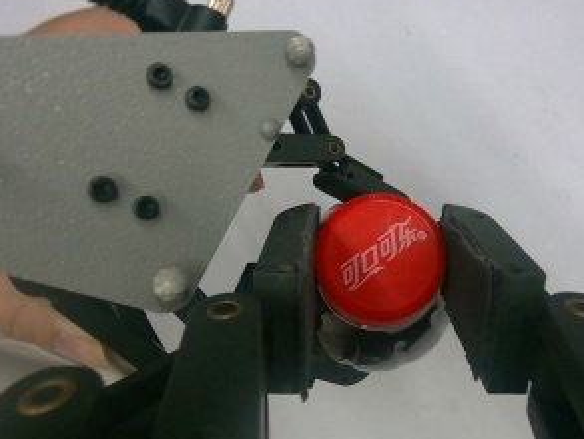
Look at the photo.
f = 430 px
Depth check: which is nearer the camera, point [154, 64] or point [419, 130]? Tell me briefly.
Comparing point [154, 64] and point [419, 130], the smaller distance from the camera belongs to point [154, 64].

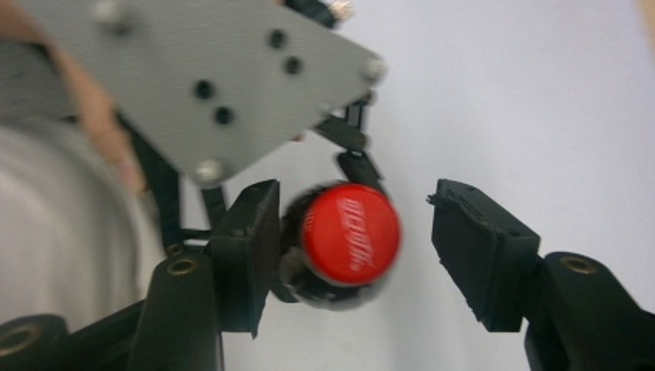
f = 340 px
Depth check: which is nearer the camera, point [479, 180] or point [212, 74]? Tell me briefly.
Comparing point [479, 180] and point [212, 74], the smaller distance from the camera belongs to point [212, 74].

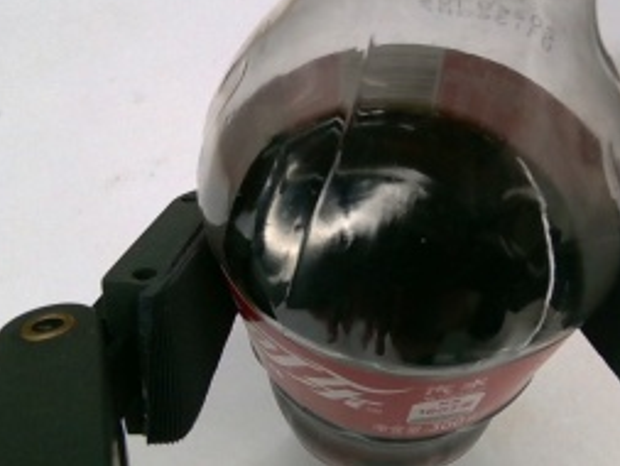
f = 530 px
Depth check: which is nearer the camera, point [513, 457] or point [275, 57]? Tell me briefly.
Comparing point [513, 457] and point [275, 57], the smaller distance from the camera belongs to point [275, 57].

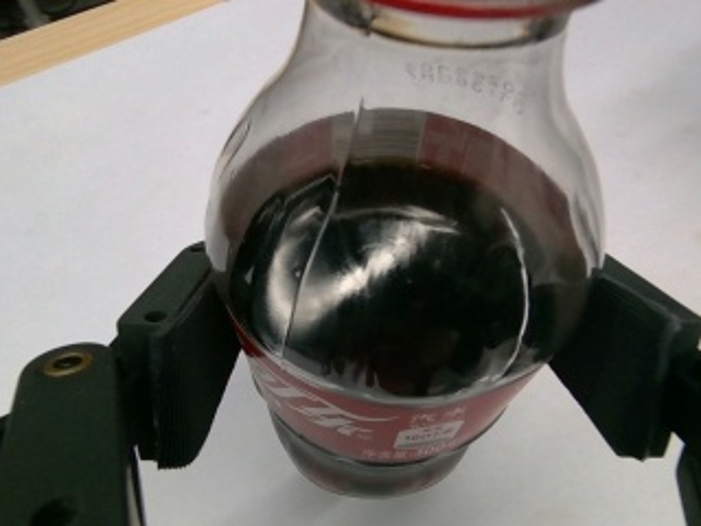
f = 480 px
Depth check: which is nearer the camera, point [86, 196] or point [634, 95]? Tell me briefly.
Comparing point [86, 196] and point [634, 95], the smaller distance from the camera belongs to point [86, 196].

